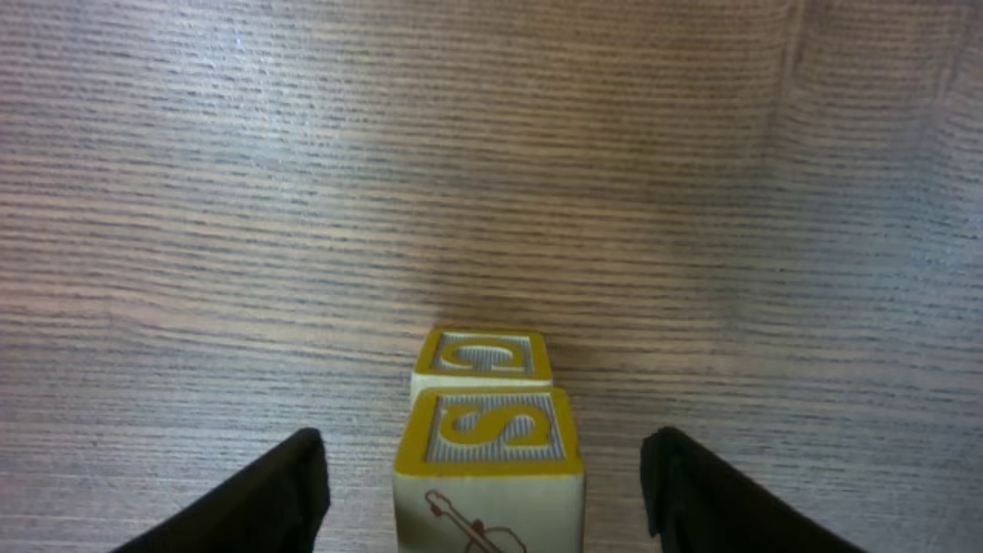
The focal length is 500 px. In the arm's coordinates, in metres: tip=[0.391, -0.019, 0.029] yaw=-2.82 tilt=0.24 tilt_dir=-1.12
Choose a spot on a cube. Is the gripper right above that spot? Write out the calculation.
Cube: at (489, 466)
Where the gripper would land: (488, 454)
Offset right in the picture ≈ 0.001 m
Offset up in the picture ≈ 0.007 m, ignoring height (the point only appears below the landing spot because of the viewpoint)
Picture right, in the arm's axes = (cos(yaw), sin(yaw)) = (cos(-2.82), sin(-2.82)) = (-0.949, -0.316)
Picture up, in the arm's axes = (-sin(yaw), cos(yaw)) = (0.316, -0.949)
Move = offset right × picture right + offset up × picture up = 0.001 × (-0.949, -0.316) + 0.007 × (0.316, -0.949) = (0.001, -0.007) m
Target = tip + move = (0.391, -0.019) + (0.001, -0.007) = (0.392, -0.026) m
Length of the move = √(0.001² + (-0.007)²) = 0.007 m
Lined up (within 0.02 m)? 0.007 < 0.02, so yes
